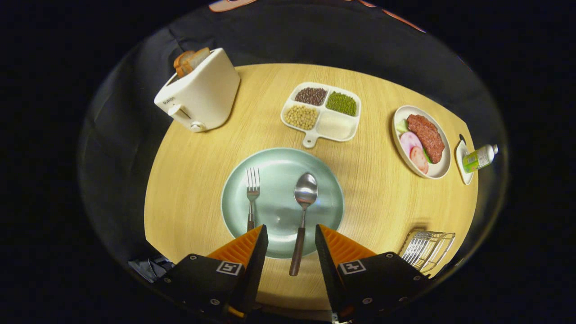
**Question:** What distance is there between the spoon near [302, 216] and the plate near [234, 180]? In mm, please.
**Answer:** 140

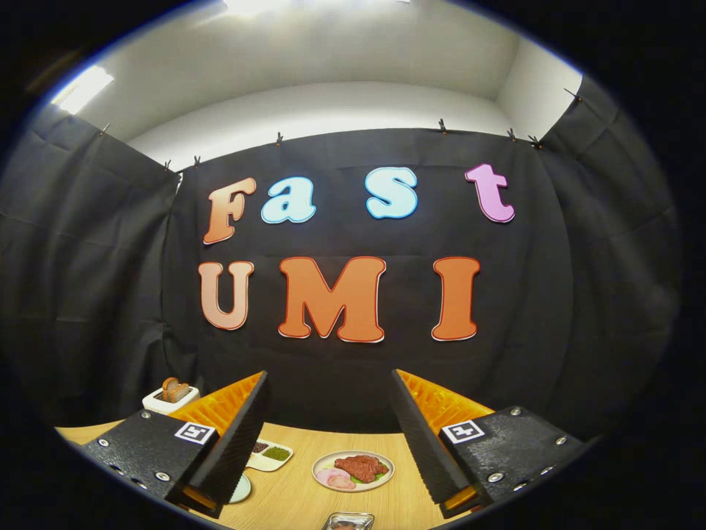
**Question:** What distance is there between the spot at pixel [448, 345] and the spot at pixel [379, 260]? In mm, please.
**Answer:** 390

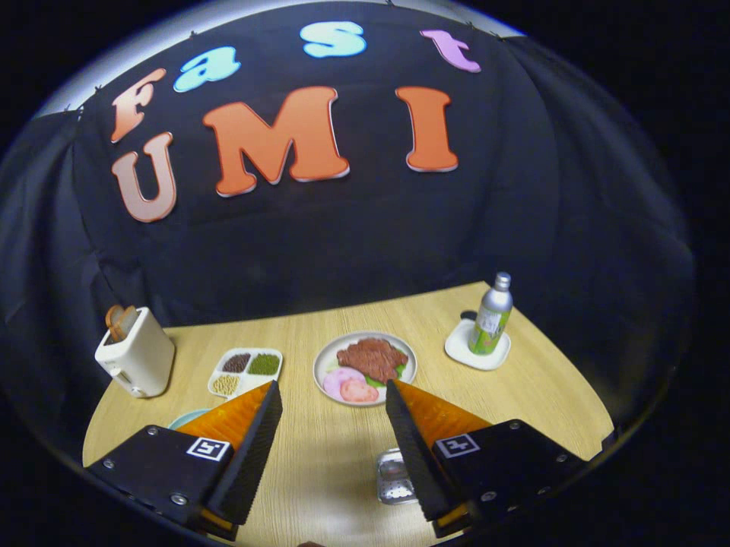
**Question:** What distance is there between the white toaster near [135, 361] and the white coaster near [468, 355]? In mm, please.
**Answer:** 709

